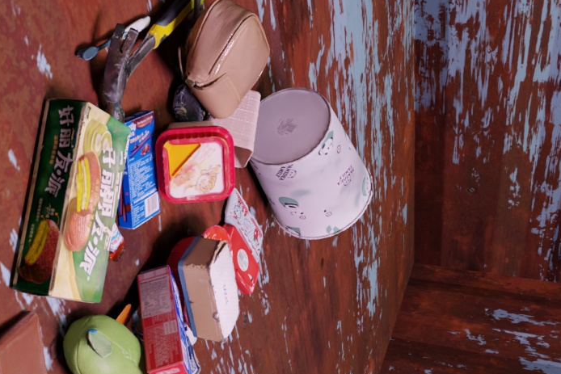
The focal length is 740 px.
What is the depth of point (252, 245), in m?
1.479
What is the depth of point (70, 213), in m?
0.893
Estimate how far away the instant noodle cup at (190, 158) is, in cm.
114.2
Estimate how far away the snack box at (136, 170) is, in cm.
108.6
